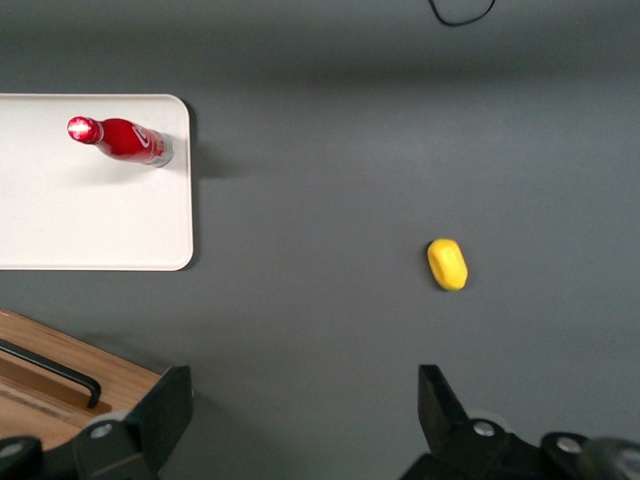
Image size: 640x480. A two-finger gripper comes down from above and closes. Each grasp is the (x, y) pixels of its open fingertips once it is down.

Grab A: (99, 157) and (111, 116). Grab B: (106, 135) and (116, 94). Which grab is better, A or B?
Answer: A

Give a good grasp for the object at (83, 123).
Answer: [[101, 157], [110, 115]]

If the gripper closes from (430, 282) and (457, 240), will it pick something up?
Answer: Yes

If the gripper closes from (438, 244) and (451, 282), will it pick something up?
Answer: No

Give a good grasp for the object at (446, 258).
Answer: [[425, 270], [464, 256]]

